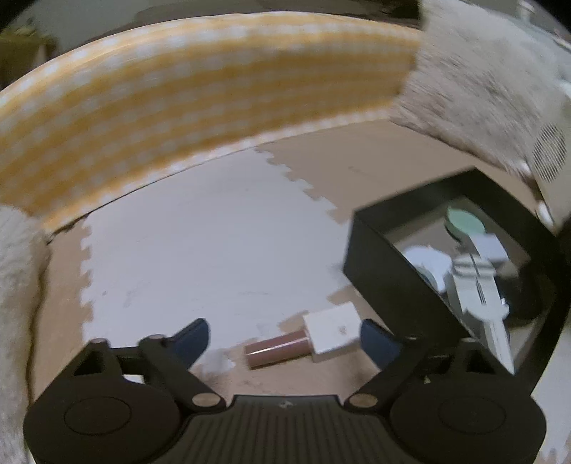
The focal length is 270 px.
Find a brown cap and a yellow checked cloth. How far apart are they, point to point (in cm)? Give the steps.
Brown cap: at (292, 345), depth ≈ 17.3 cm
Yellow checked cloth: at (135, 107), depth ≈ 24.8 cm
Offset across the image ≈ 30.7 cm
Depth offset = 24.8 − 17.3 = 7.5 cm
Distance = √(offset across the image² + depth offset²) = √(30.7² + 7.5²) = 31.6 cm
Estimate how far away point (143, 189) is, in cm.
33.7
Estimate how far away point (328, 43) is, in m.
0.29
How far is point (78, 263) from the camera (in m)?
0.25
